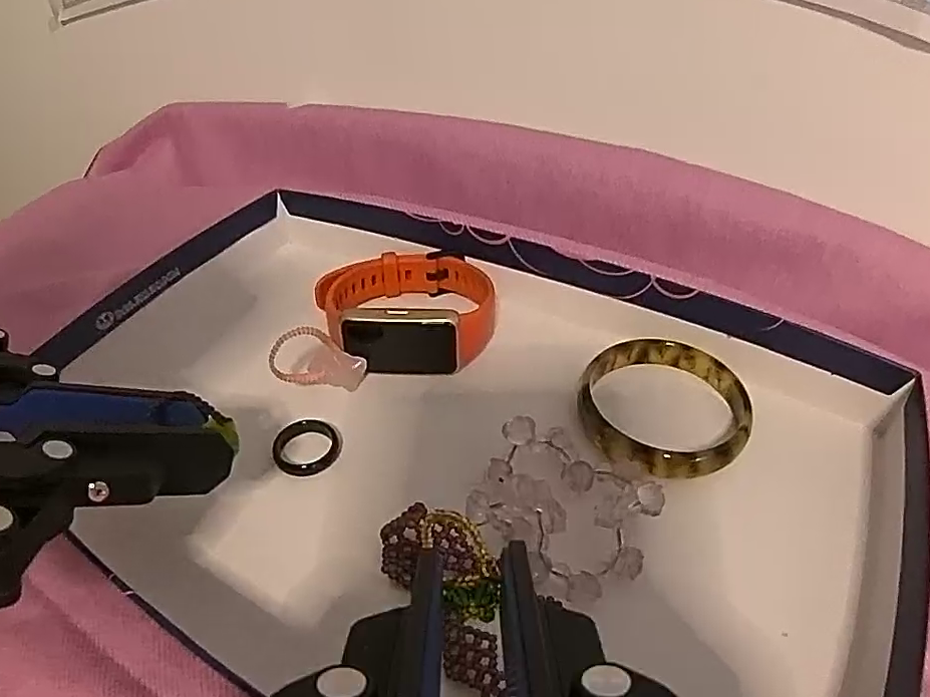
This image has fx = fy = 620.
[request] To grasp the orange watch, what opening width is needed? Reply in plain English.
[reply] I'd estimate 0.062 m.
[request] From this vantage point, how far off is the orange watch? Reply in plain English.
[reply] That's 0.212 m.
